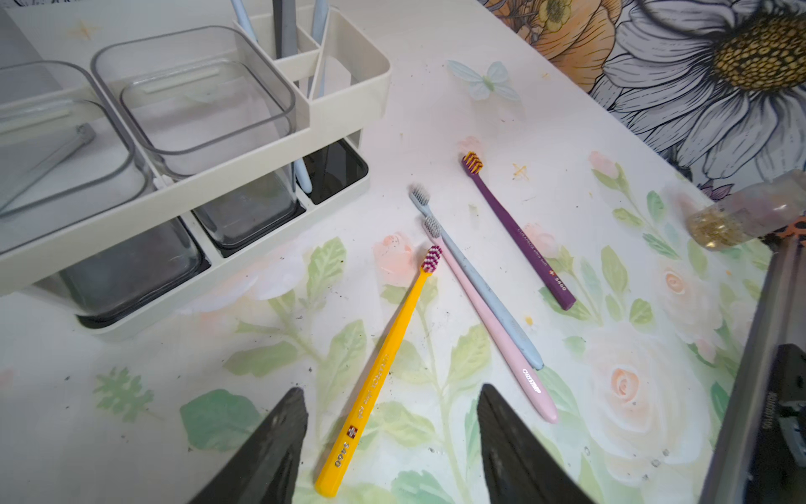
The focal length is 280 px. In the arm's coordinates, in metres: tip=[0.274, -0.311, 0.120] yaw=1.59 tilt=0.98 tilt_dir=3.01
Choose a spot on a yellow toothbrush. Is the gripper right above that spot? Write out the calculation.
Yellow toothbrush: at (379, 371)
Going straight down, the gripper lands at: (359, 405)
Gap right in the picture ≈ 0.013 m
Gap up in the picture ≈ 0.019 m
Picture right, in the arm's axes = (cos(yaw), sin(yaw)) = (cos(1.59), sin(1.59)) = (-0.019, 1.000)
Picture up, in the arm's axes = (-sin(yaw), cos(yaw)) = (-1.000, -0.019)
Move = gap right · picture right + gap up · picture up = 0.013 · (-0.019, 1.000) + 0.019 · (-1.000, -0.019) = (-0.019, 0.013) m
New position = tip + move = (0.274, -0.311) + (-0.019, 0.013) = (0.255, -0.298) m
Distance to move = √((-0.019)² + 0.013²) = 0.023 m
Lined up (within 0.02 m)? 0.023 ≥ 0.02, so no
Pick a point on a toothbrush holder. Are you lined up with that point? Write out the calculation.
Toothbrush holder: at (349, 109)
Going straight down, the gripper lands at: (359, 405)
Gap right in the picture ≈ -0.024 m
Gap up in the picture ≈ 0.152 m
Picture right, in the arm's axes = (cos(yaw), sin(yaw)) = (cos(1.59), sin(1.59)) = (-0.019, 1.000)
Picture up, in the arm's axes = (-sin(yaw), cos(yaw)) = (-1.000, -0.019)
Move = gap right · picture right + gap up · picture up = -0.024 · (-0.019, 1.000) + 0.152 · (-1.000, -0.019) = (-0.152, -0.027) m
New position = tip + move = (0.274, -0.311) + (-0.152, -0.027) = (0.122, -0.338) m
Distance to move = √((-0.152)² + (-0.027)²) = 0.154 m
Lined up (within 0.02 m)? 0.154 ≥ 0.02, so no
